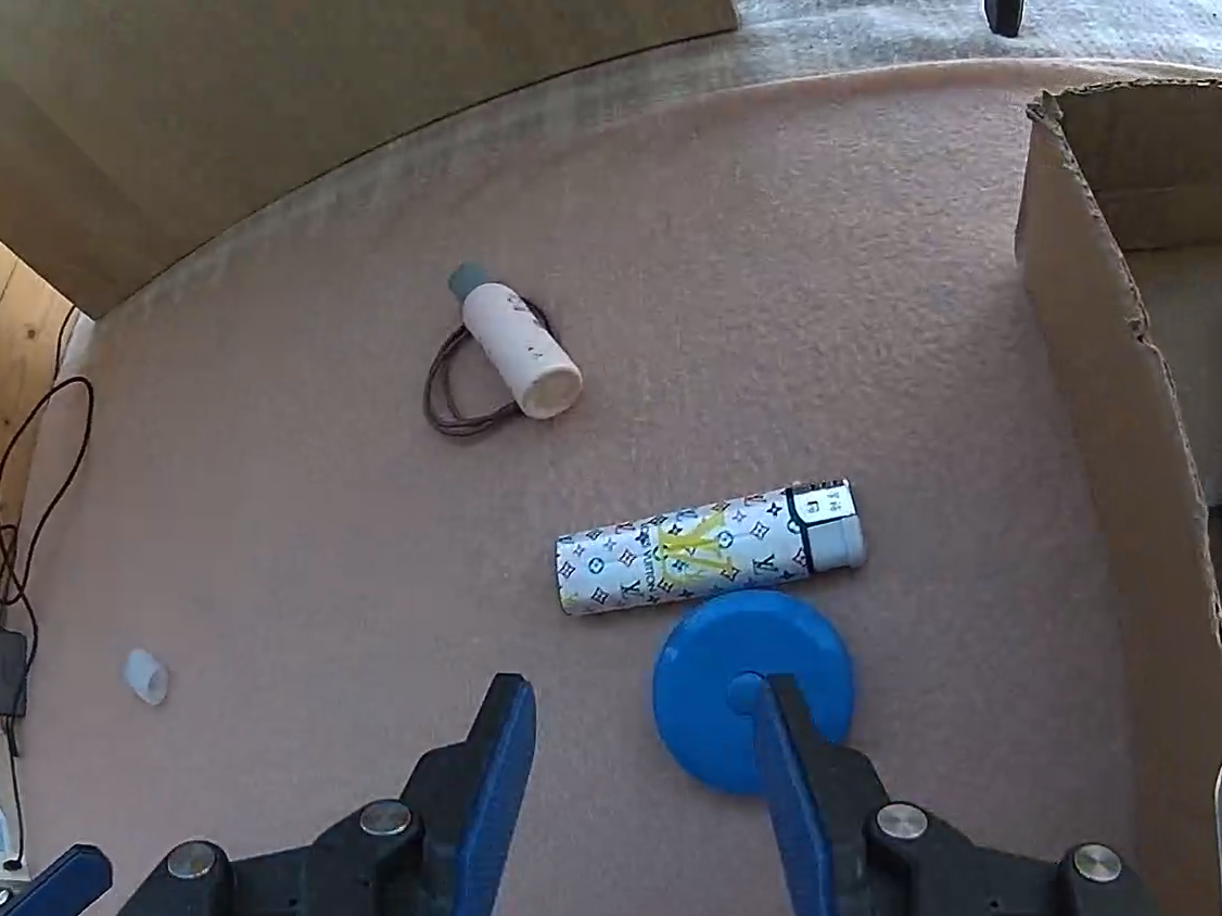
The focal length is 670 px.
Which has less clearance from the photo's top edge, the white bottle at [532, 363] or the patterned white lighter?
Options: the patterned white lighter | the white bottle
the white bottle
A vertical line starts at the photo's centre and slides sideways. To cross the cardboard box at [1159, 191] before reaching a side edge, which way should it slide, left or right?
Options: left | right
right
If the photo is cropped starting at the lower edge, would the white bottle at [532, 363] be removed before the patterned white lighter?
Options: yes | no
no
After spinning the image half a turn, is the cardboard box at [1159, 191] on the left-hand side?
Options: yes | no
yes
From the camera's viewpoint, on which side of the patterned white lighter is the white bottle at [532, 363] not located: right or left?
Options: left | right
right
If a wiper moved leftward across the whole photo, which would it pass later, the white bottle at [532, 363] or the patterned white lighter?
Options: the patterned white lighter | the white bottle
the white bottle
